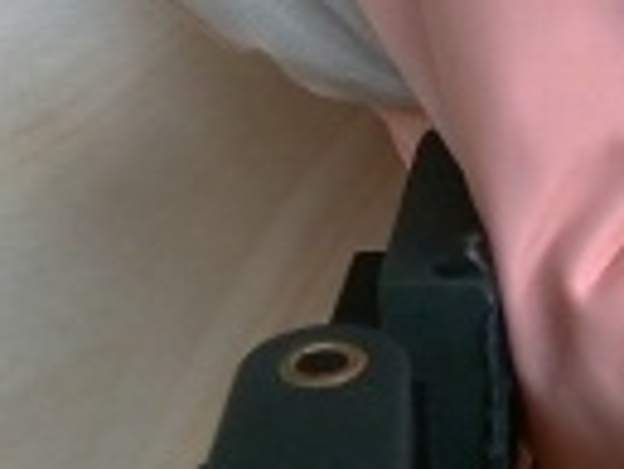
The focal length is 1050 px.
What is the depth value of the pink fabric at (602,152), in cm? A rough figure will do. 7 cm
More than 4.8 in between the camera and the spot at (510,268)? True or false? False
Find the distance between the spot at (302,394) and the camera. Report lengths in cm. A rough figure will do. 7 cm
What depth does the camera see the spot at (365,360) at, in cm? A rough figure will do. 7 cm
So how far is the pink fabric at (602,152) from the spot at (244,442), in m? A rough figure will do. 0.03 m
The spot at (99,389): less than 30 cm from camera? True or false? True
